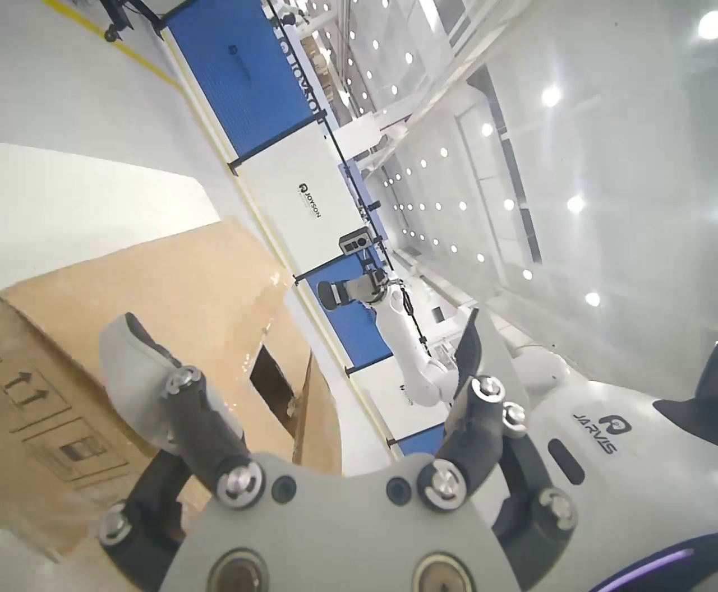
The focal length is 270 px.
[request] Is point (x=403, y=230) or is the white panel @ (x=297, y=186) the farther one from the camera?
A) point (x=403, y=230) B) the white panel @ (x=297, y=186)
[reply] A) point (x=403, y=230)
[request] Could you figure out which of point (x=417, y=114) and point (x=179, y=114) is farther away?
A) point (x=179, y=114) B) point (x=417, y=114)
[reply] B) point (x=417, y=114)
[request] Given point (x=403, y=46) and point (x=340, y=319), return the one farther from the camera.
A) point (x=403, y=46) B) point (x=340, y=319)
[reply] A) point (x=403, y=46)
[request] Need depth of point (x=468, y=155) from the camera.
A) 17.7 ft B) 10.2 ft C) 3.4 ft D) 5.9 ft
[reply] A) 17.7 ft
